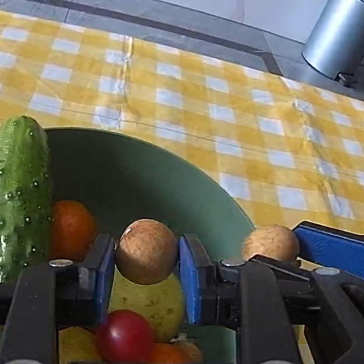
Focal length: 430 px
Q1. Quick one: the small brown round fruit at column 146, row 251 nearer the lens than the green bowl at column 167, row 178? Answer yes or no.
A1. yes

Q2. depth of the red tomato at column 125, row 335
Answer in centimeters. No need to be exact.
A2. 19cm

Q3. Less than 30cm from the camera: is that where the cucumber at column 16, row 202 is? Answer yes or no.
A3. yes

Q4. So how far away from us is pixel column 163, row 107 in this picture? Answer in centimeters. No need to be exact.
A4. 45cm

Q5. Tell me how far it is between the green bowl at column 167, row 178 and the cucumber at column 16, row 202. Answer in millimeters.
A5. 117mm

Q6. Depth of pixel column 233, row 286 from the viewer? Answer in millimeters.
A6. 110mm

